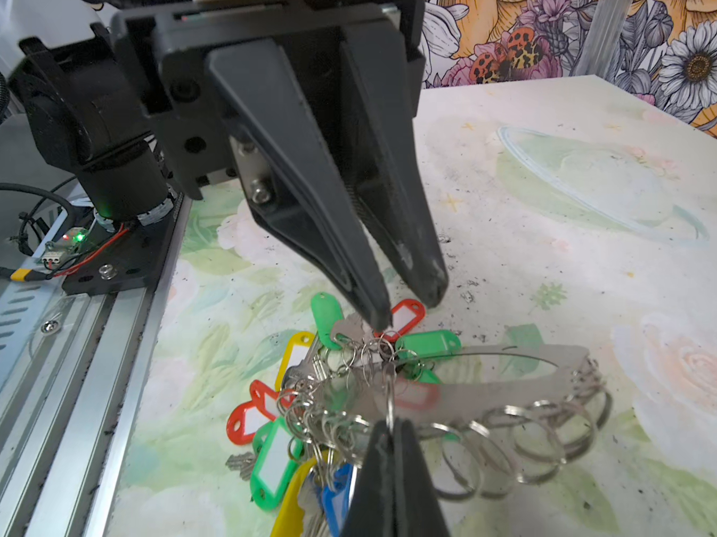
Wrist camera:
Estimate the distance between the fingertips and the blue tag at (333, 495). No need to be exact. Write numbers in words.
Eight centimetres.
